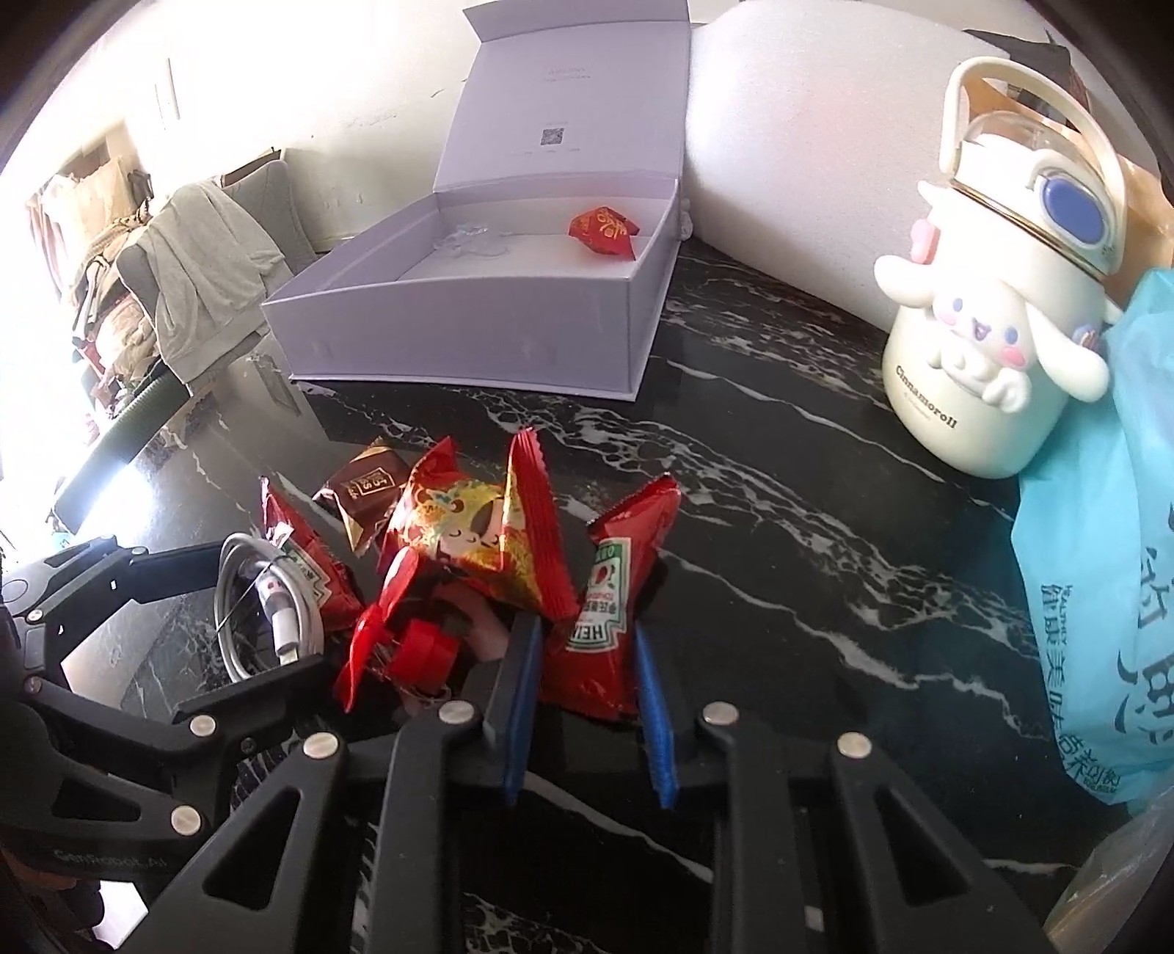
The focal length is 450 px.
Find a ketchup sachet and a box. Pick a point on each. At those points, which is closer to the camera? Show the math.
Ketchup sachet: pixel (588, 674), depth ≈ 11.3 cm
Box: pixel (569, 120), depth ≈ 28.0 cm
Compare the depths: 11.3 < 28.0
Answer: ketchup sachet
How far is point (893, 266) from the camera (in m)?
0.12
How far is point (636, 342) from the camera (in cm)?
18.3
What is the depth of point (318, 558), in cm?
13.7
